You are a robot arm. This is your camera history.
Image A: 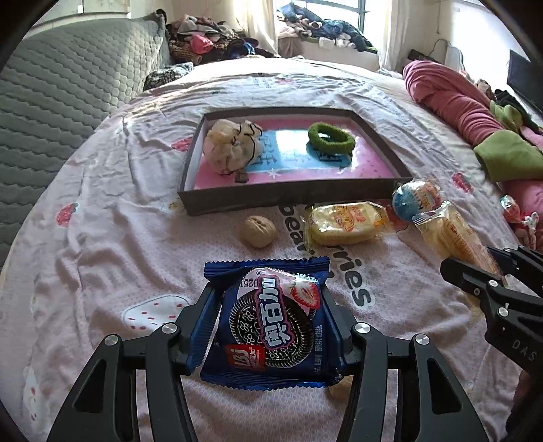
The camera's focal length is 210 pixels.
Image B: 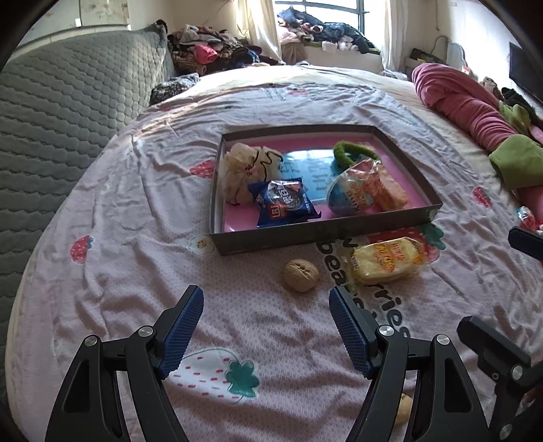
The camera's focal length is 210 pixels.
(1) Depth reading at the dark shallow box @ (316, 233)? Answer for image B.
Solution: 221 mm
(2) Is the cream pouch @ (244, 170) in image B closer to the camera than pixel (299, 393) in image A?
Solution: nope
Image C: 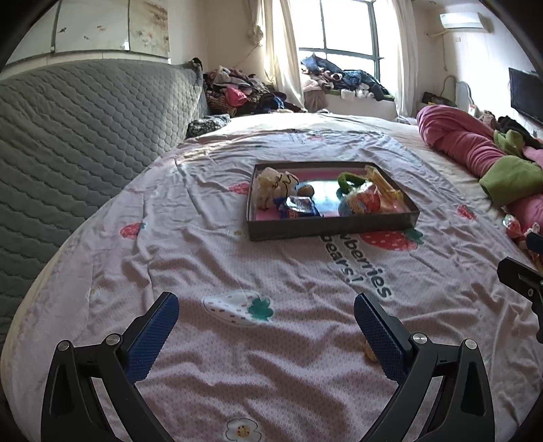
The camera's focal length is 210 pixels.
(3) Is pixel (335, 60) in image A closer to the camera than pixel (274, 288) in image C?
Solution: nope
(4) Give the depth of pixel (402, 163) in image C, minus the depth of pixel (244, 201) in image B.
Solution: 275 mm
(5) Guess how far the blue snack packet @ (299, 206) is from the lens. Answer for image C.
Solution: 340 mm
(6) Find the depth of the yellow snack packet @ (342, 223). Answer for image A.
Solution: 196 mm
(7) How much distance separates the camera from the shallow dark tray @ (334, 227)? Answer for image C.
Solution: 314 mm
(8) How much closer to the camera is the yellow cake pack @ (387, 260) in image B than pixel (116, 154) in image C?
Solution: 383 mm
